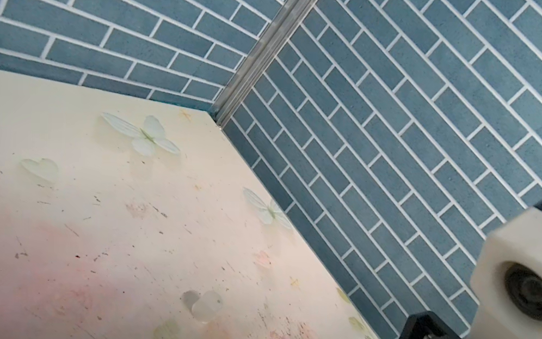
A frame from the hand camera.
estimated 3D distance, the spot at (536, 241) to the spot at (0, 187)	0.45 meters.
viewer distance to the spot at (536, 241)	0.08 meters.
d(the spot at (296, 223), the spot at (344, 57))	0.33 meters.
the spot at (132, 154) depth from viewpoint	0.56 meters.
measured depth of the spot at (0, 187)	0.40 meters.
